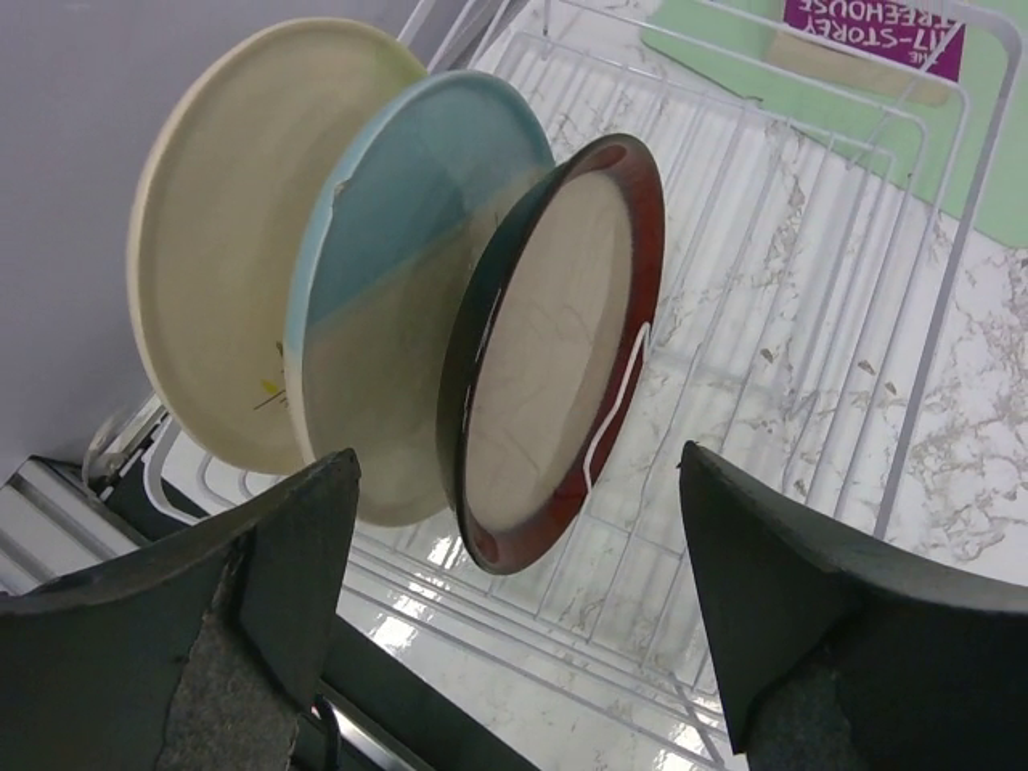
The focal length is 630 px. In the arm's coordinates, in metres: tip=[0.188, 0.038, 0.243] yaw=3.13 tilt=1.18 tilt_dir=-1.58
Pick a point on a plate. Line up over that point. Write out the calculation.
Plate: at (558, 304)
Spot straight below the gripper: (519, 526)
Offset right in the image ≈ 0.018 m
Offset up in the image ≈ 0.100 m
Image right, in the arm's axes = (cos(yaw), sin(yaw)) = (cos(3.13), sin(3.13)) = (-1.000, 0.012)
Image up, in the arm's axes = (-sin(yaw), cos(yaw)) = (-0.012, -1.000)
Move = offset right × image right + offset up × image up = 0.018 × (-1.000, 0.012) + 0.100 × (-0.012, -1.000) = (-0.019, -0.100) m
New position = tip + move = (0.188, 0.038) + (-0.019, -0.100) = (0.169, -0.062) m
Distance to move = √((-0.019)² + (-0.100)²) = 0.102 m
Lined up to begin with (within 0.02 m)? 0.102 ≥ 0.02, so no
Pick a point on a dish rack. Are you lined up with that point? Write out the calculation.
Dish rack: at (791, 344)
Spot straight below the gripper: (519, 526)
Offset right in the image ≈ 0.174 m
Offset up in the image ≈ 0.120 m
Image right, in the arm's axes = (cos(yaw), sin(yaw)) = (cos(3.13), sin(3.13)) = (-1.000, 0.012)
Image up, in the arm's axes = (-sin(yaw), cos(yaw)) = (-0.012, -1.000)
Move = offset right × image right + offset up × image up = 0.174 × (-1.000, 0.012) + 0.120 × (-0.012, -1.000) = (-0.175, -0.118) m
New position = tip + move = (0.188, 0.038) + (-0.175, -0.118) = (0.013, -0.080) m
Distance to move = √((-0.175)² + (-0.118)²) = 0.211 m
Lined up (within 0.02 m)? 0.211 ≥ 0.02, so no
